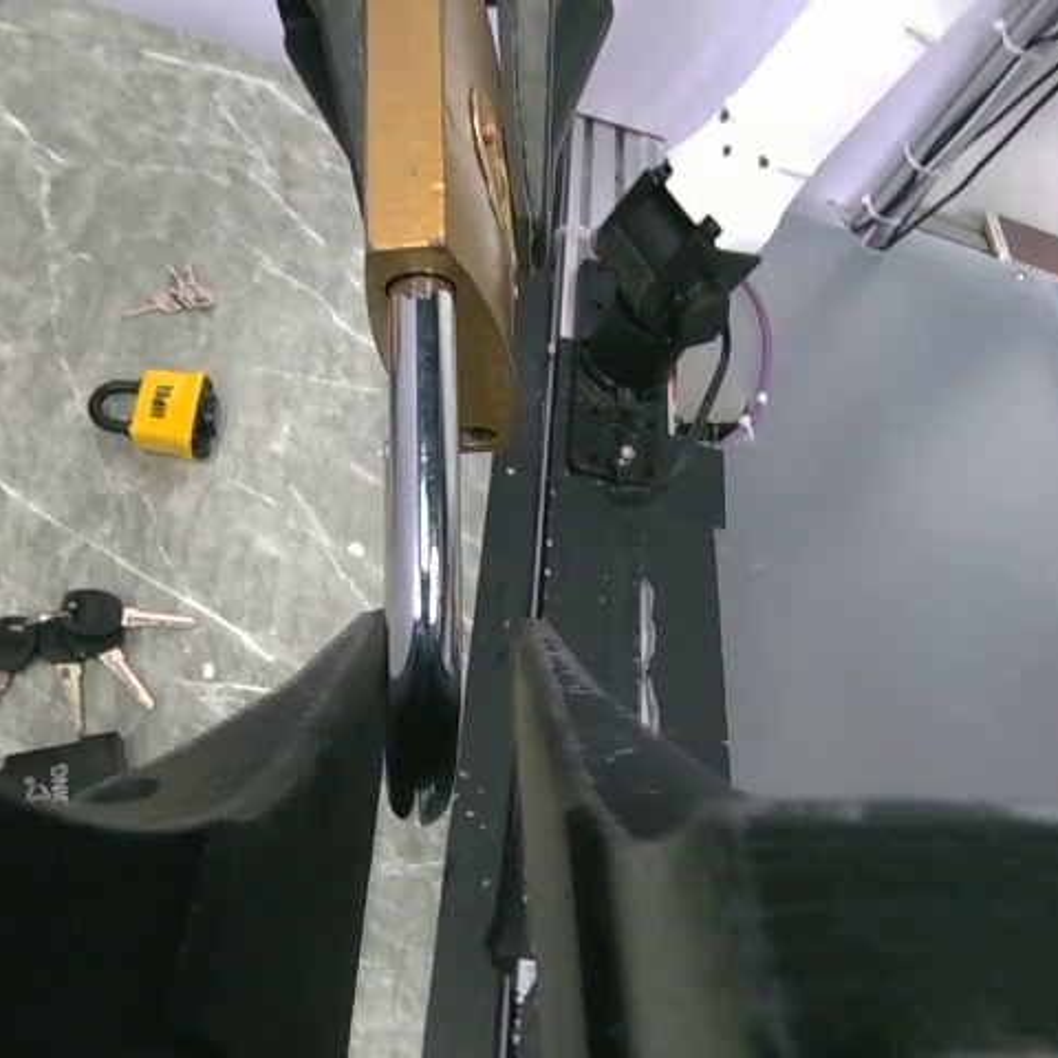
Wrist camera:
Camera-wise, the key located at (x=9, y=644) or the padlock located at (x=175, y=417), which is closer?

The key.

